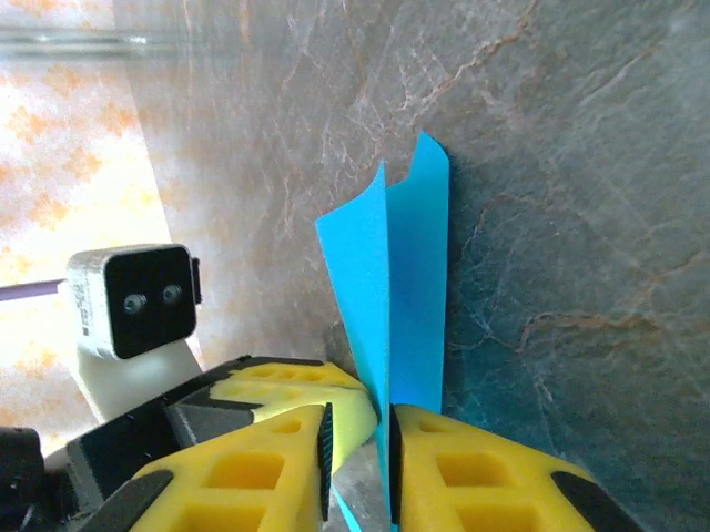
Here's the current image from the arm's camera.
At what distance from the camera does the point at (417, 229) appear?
11.2 centimeters
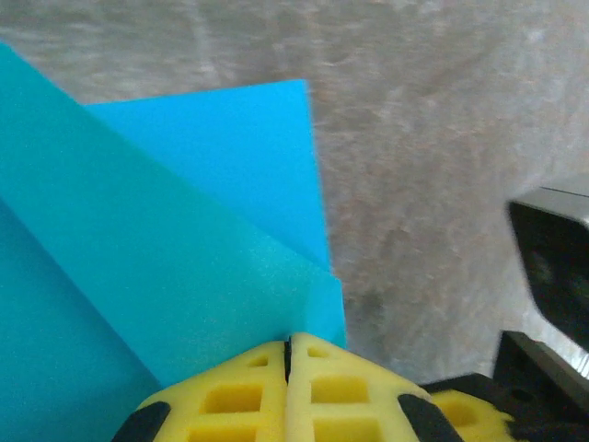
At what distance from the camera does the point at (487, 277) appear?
20.5 centimeters
